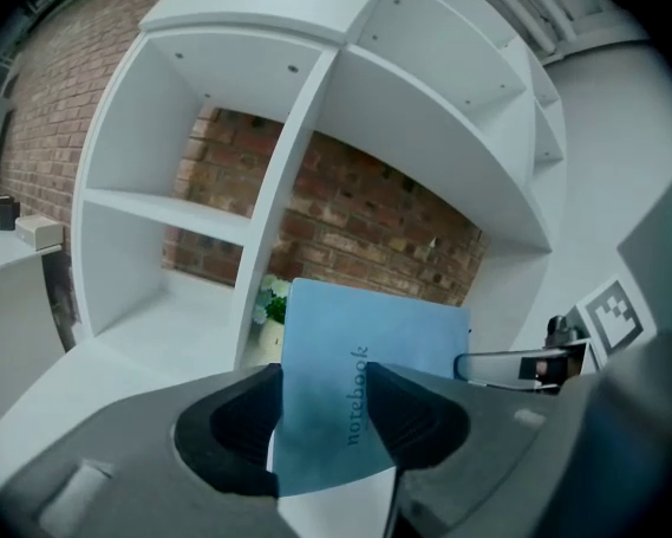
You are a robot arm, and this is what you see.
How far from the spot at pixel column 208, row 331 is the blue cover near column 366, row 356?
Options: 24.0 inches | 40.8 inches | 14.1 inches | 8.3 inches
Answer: 14.1 inches
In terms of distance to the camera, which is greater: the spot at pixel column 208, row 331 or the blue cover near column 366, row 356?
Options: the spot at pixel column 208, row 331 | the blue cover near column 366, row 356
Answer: the spot at pixel column 208, row 331
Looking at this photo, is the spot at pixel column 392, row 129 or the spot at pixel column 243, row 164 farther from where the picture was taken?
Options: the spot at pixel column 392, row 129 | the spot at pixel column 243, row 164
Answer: the spot at pixel column 243, row 164
